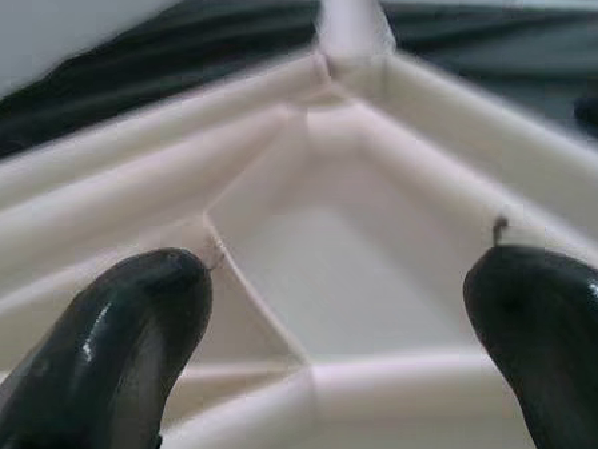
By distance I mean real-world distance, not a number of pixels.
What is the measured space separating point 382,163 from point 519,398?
0.212 m

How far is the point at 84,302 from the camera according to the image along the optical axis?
70 millimetres

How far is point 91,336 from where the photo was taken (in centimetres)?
6.4

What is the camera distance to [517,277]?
0.085 m

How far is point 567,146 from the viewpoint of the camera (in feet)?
0.829

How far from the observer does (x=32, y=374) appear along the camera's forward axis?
6.0 cm

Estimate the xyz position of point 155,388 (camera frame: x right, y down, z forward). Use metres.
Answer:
(-0.021, 0.023, 0.077)

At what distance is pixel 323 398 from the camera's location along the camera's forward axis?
0.600ft

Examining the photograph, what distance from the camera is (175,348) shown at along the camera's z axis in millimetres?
86

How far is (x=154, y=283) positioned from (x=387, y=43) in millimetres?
336

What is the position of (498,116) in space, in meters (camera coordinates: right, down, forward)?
(0.104, -0.056, 0.287)

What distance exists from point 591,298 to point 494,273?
0.077 feet

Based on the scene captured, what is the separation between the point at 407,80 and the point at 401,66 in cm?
1.6

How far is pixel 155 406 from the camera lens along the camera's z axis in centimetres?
7.7

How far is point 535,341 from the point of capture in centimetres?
7.9

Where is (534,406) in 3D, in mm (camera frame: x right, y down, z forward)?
(35, 27, 80)
